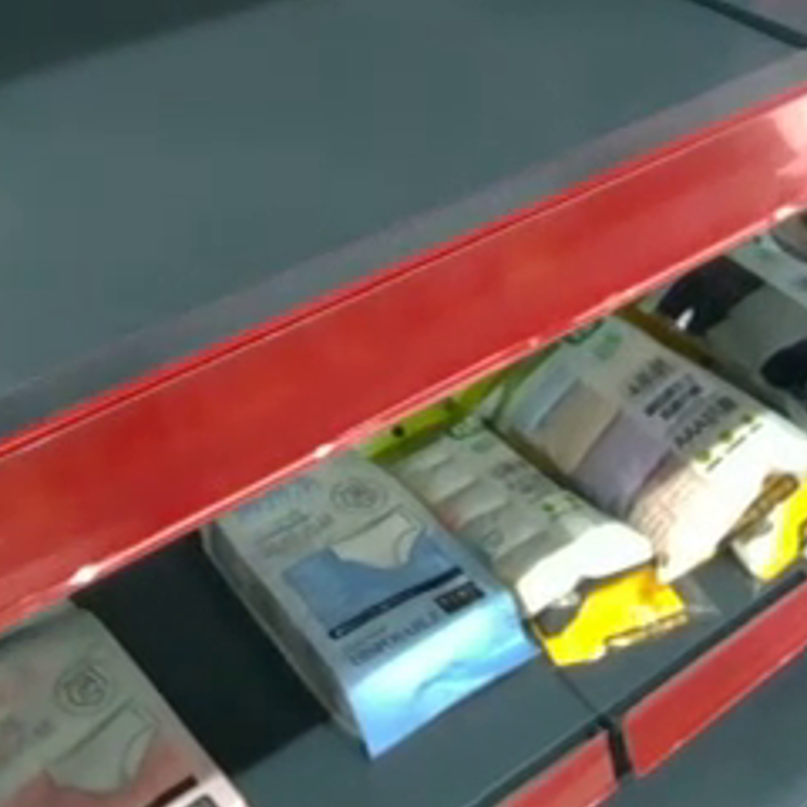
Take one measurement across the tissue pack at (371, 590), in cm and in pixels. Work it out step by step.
True span ≈ 12.6 cm
Opposite edges: (288, 653), (449, 532)
Apparent span = √((449 − 288)² + (653 − 532)²) = 201 px
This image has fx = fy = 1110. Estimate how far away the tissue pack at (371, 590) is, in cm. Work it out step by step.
Distance = focal length × true span ÷ apparent span = 1110 × 12.6 ÷ 201 = 69.6 cm
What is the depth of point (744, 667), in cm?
70.5
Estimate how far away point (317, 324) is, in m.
0.283
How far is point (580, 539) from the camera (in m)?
0.688
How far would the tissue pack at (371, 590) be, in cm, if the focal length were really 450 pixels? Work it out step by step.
Distance = focal length × true span ÷ apparent span = 450 × 12.6 ÷ 201 = 28.2 cm
